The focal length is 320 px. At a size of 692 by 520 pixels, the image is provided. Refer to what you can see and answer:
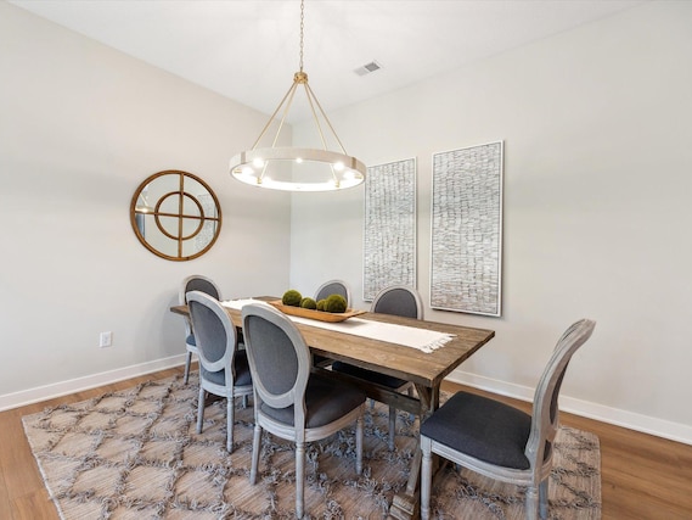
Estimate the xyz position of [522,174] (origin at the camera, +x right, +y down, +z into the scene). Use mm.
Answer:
(1468, -711, 2706)

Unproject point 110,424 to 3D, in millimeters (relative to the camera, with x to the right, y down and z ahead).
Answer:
(-1606, 1116, 2145)

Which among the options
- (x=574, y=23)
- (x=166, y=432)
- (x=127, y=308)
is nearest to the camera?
(x=166, y=432)

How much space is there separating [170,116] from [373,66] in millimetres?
2072

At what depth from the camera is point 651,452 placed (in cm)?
202

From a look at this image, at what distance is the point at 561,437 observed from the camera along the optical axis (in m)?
2.16

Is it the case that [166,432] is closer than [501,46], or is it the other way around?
[166,432]

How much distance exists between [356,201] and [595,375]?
2668mm

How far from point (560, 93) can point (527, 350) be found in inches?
81.6

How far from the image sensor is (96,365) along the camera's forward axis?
9.11 feet

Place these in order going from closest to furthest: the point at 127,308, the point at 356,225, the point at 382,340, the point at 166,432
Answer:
the point at 382,340 < the point at 166,432 < the point at 127,308 < the point at 356,225

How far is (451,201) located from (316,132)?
210 cm

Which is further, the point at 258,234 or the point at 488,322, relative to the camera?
the point at 258,234

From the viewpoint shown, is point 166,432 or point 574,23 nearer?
point 166,432

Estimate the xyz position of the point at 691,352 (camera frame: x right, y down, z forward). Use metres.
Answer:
(2.25, 0.60, 2.14)

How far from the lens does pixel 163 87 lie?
124 inches

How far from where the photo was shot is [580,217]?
2.48 meters

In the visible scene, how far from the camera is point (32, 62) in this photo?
7.89ft

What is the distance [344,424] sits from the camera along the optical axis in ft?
5.16

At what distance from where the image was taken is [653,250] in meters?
2.24

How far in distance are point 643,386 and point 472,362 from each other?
3.78 ft

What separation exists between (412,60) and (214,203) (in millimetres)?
2470

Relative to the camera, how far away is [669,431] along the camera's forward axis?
86.2 inches
